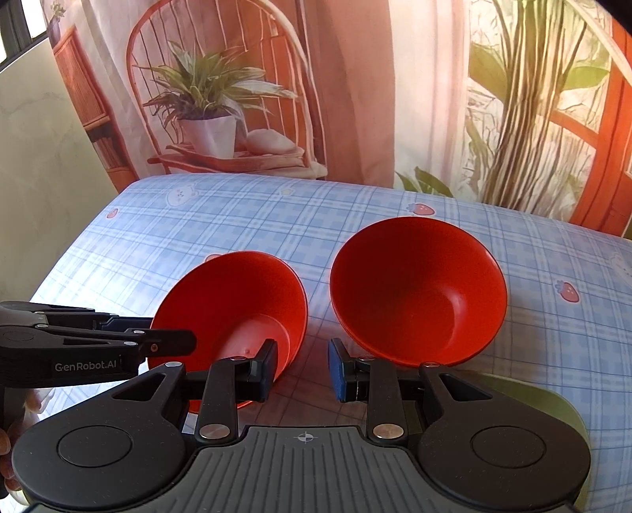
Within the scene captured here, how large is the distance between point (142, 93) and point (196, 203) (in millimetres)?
368

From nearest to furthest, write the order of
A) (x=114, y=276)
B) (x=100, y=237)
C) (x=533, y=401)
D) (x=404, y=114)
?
(x=533, y=401) → (x=114, y=276) → (x=404, y=114) → (x=100, y=237)

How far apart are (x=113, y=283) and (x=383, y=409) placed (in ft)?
1.138

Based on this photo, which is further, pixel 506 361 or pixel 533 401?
pixel 506 361

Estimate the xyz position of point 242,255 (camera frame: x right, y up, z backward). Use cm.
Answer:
(-4.3, 1.4, -19.5)

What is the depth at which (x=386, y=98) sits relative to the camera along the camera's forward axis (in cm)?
33.5

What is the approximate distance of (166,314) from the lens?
0.180m

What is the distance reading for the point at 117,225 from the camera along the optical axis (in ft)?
1.268

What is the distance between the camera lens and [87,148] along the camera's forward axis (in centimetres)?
77.5

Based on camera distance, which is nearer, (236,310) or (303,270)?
(236,310)

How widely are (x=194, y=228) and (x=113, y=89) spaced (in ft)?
1.719

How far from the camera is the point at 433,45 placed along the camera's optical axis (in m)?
0.246

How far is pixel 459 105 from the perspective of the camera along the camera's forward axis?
0.963 feet

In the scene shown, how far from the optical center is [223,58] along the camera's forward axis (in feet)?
1.171

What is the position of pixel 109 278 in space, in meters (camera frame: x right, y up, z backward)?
(-0.244, -0.002, -0.311)

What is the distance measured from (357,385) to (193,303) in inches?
5.53

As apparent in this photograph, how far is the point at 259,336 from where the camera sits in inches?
7.90

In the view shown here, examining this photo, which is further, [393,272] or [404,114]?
[404,114]

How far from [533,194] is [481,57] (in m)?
0.207

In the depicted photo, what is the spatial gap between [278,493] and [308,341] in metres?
0.183

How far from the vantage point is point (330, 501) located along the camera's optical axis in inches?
1.53

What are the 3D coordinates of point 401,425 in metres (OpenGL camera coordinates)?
(0.022, -0.034, -0.059)

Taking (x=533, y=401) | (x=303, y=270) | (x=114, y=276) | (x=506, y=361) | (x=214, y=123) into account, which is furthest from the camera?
(x=214, y=123)
